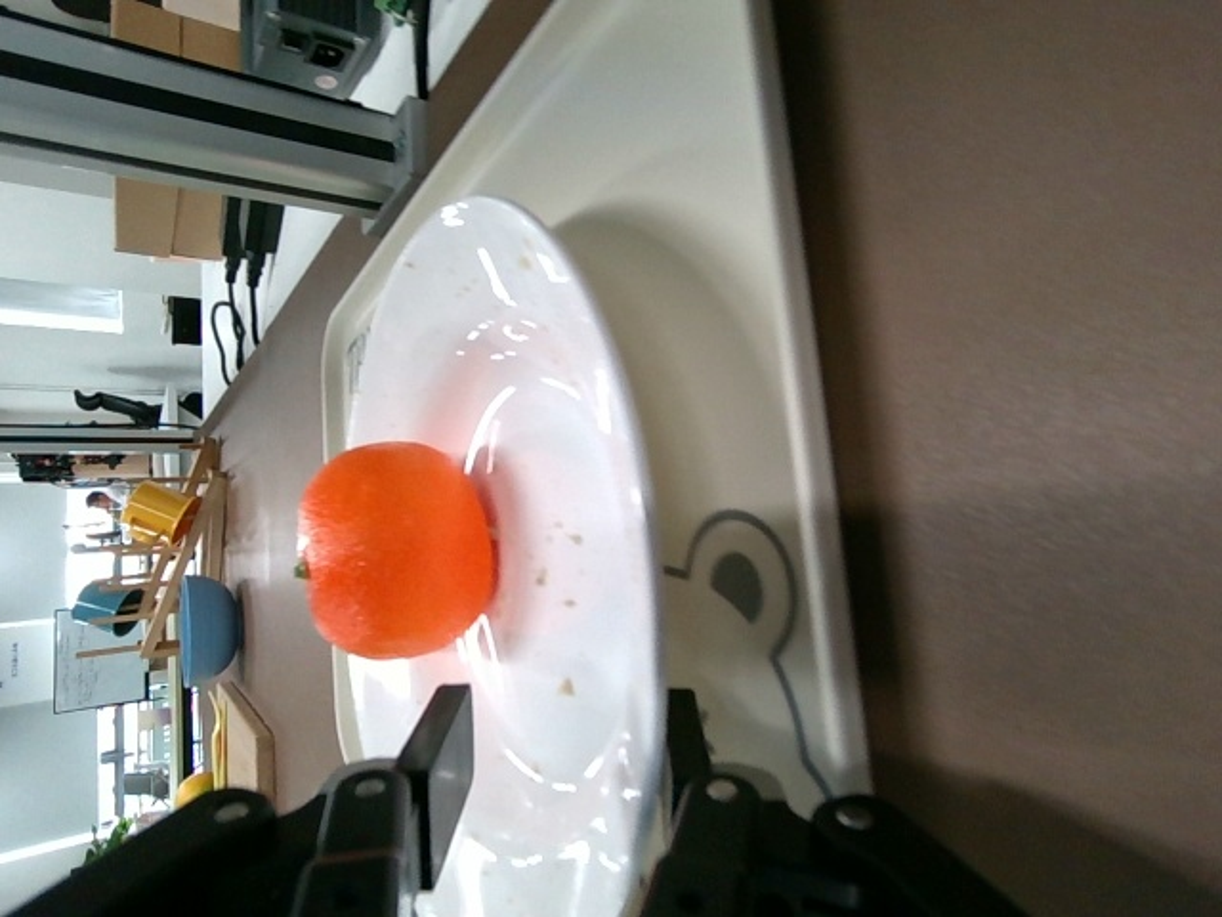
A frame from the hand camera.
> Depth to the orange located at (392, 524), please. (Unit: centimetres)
23.3 centimetres
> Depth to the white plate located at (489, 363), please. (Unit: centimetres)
24.7 centimetres
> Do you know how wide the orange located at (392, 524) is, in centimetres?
6.1 centimetres
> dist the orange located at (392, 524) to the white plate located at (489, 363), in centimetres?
6.1 centimetres
